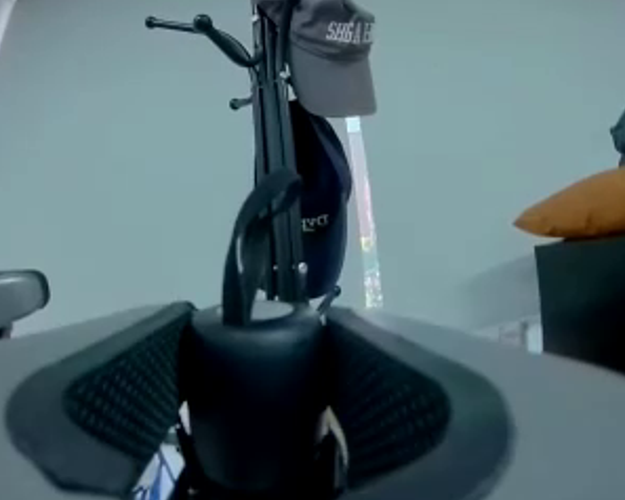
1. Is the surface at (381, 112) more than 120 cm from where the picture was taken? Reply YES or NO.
NO
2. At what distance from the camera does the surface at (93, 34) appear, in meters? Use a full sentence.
In camera coordinates, the surface at (93, 34) has a depth of 0.970 m.
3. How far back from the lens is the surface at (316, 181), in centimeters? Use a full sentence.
Measured from the camera, the surface at (316, 181) is 42.6 cm away.
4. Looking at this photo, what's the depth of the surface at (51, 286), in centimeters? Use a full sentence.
The surface at (51, 286) has a depth from the camera of 99.6 cm.
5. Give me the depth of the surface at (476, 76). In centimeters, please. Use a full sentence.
From where the picture was taken, the surface at (476, 76) is about 98.2 cm away.
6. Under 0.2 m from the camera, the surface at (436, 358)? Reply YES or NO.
YES
